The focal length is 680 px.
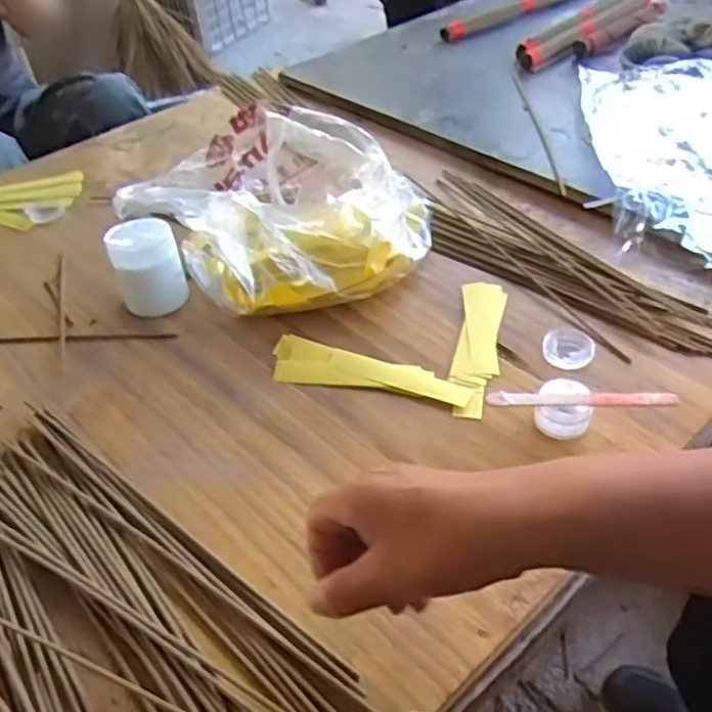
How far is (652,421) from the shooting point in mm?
458

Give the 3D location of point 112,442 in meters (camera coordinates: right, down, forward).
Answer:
(-0.172, 0.061, 0.477)

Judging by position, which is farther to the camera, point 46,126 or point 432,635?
point 46,126

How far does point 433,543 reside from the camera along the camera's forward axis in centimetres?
28.8

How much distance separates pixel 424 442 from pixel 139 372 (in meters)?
0.232

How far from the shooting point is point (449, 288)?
0.588 metres

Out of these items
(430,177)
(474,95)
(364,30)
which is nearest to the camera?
(430,177)

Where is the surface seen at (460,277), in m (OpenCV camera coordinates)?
(0.092, -0.069, 0.595)

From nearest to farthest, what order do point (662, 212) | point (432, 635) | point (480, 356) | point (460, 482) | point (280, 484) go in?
point (460, 482) < point (432, 635) < point (280, 484) < point (480, 356) < point (662, 212)

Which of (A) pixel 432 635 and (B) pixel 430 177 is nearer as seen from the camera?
(A) pixel 432 635

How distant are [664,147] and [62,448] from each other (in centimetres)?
60.2

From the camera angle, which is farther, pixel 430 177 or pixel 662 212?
pixel 430 177

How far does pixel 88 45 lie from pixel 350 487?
2105 mm

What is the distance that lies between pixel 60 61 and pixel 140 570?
1989 mm

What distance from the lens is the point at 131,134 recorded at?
0.875 meters

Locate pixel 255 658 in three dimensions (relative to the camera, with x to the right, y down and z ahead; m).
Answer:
(-0.053, 0.160, 0.358)

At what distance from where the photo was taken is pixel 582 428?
44.9 centimetres

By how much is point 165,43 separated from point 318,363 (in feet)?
6.036

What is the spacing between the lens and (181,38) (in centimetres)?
201.9

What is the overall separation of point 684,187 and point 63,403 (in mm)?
557

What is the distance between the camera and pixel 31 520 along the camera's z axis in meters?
0.425

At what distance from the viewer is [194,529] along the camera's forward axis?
421 mm

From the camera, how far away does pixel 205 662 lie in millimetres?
351
